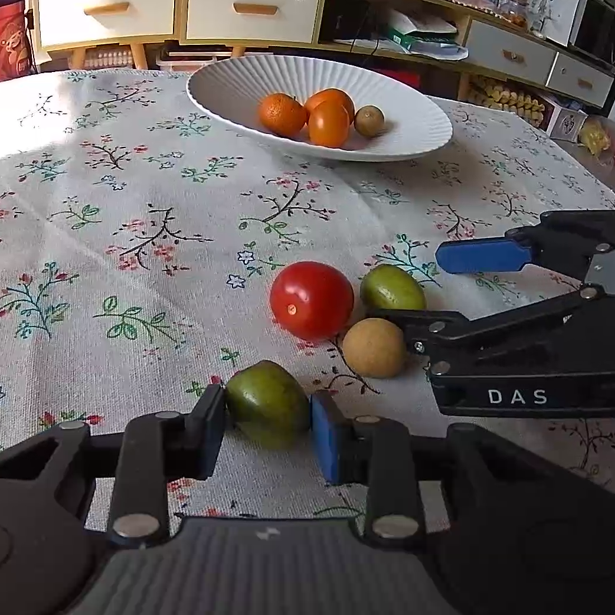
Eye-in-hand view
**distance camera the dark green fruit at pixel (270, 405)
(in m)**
Close to 0.142 metres.

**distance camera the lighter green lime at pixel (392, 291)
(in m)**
Close to 0.196 metres.

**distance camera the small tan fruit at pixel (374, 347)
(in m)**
Close to 0.176 metres.

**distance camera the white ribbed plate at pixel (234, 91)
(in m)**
Close to 0.337 metres.

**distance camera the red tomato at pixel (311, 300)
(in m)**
Close to 0.181 metres.

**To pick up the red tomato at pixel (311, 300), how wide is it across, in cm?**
Maybe 3.6 centimetres.

